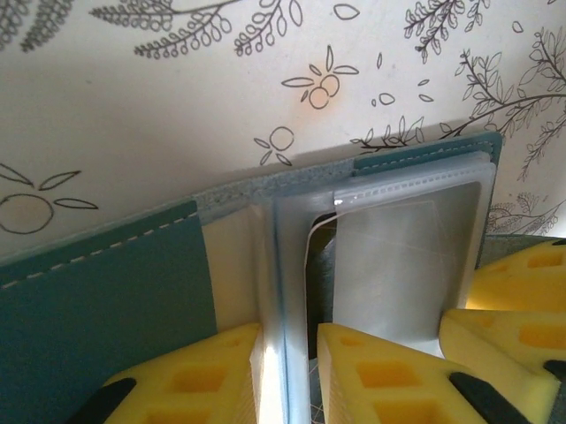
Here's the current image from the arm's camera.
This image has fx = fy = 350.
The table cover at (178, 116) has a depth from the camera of 0.067 m.
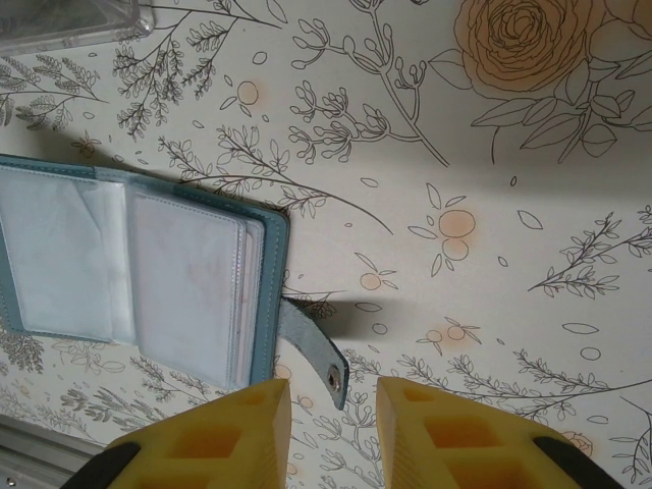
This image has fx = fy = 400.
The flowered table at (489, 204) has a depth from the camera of 0.139 m.
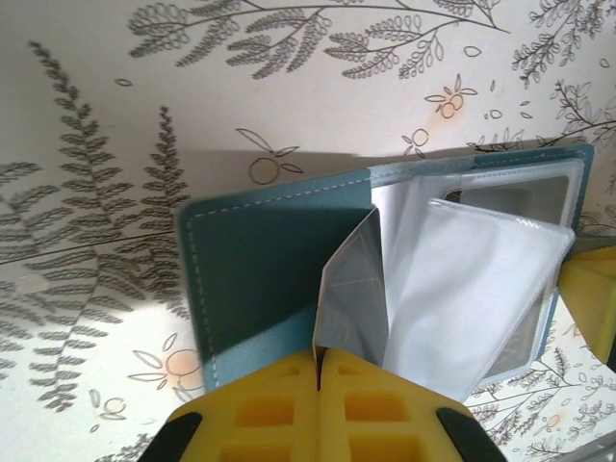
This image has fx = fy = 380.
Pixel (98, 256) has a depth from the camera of 0.100 m.
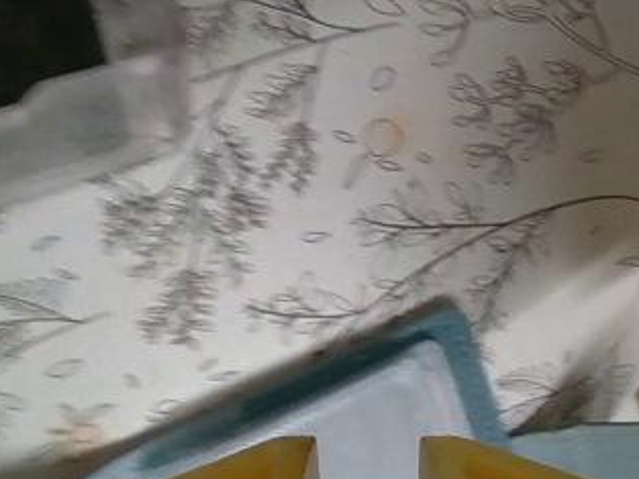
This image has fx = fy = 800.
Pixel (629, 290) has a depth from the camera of 0.213 m.
